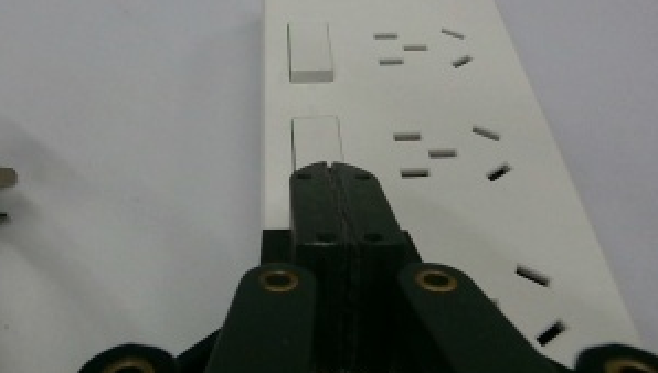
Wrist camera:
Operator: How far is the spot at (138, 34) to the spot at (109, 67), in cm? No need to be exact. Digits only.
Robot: 2
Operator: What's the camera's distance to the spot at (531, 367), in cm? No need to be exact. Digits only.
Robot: 6
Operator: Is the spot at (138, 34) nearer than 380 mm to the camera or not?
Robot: yes
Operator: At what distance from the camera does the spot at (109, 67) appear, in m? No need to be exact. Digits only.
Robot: 0.18
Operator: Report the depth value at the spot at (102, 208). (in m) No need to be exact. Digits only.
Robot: 0.15
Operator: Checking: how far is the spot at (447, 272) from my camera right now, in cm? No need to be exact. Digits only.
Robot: 7
